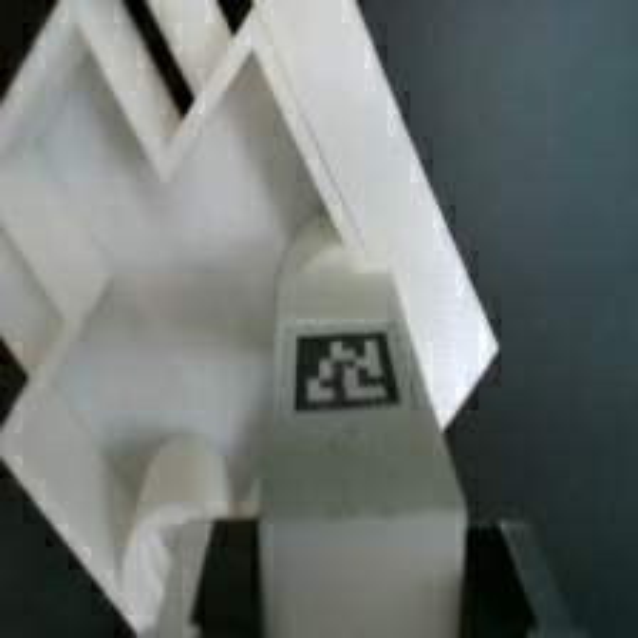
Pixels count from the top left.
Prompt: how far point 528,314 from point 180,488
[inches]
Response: 5.4 inches.

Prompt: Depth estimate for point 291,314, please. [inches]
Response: 4.0 inches.

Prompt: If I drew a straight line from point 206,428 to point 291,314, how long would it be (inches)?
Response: 3.4 inches.

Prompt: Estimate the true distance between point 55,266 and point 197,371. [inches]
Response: 2.0 inches.

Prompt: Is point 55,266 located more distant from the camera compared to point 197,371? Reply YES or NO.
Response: NO.

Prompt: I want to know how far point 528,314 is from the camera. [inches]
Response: 7.0 inches.

